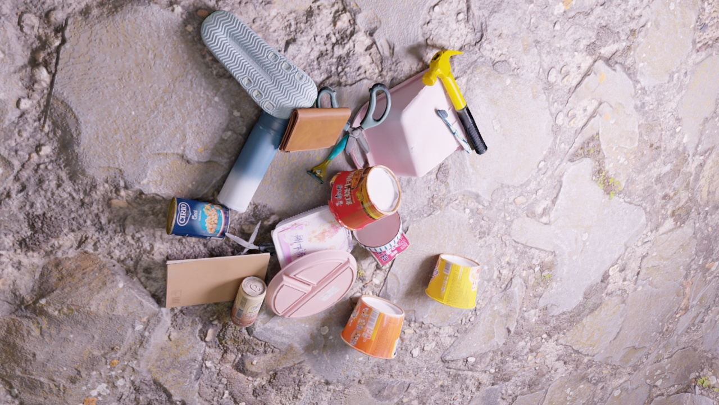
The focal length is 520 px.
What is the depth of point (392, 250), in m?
1.227
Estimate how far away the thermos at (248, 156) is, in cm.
103.7
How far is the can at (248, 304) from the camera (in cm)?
114.8
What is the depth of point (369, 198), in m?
1.064
